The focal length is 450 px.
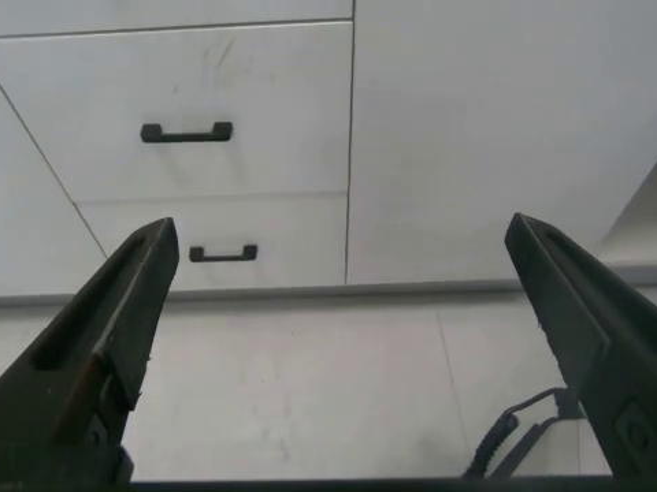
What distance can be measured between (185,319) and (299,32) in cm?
55.9

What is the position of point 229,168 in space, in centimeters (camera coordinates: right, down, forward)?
(-12.3, -9.5, 54.2)

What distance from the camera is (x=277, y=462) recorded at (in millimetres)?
657

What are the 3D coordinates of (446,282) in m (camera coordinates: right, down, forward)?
(0.209, 0.065, 0.807)

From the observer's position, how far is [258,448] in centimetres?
66.9

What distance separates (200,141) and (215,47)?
0.101 metres

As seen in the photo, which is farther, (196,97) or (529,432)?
(529,432)

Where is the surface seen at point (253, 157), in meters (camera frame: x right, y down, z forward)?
(-0.091, -0.106, 0.532)

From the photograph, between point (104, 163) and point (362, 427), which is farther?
point (362, 427)

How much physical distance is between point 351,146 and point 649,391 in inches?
18.82

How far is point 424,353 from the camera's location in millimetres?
775

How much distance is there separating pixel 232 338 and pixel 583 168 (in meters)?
0.597

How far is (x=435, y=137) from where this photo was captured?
20.71 inches

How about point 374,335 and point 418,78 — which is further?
point 374,335

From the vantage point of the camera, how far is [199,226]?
61.3cm

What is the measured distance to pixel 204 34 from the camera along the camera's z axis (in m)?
0.419

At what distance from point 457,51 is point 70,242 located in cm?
56.3

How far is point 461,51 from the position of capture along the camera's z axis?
0.450 meters

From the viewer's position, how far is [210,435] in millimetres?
679

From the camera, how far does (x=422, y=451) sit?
67.5 centimetres

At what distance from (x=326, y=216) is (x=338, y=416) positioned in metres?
0.323
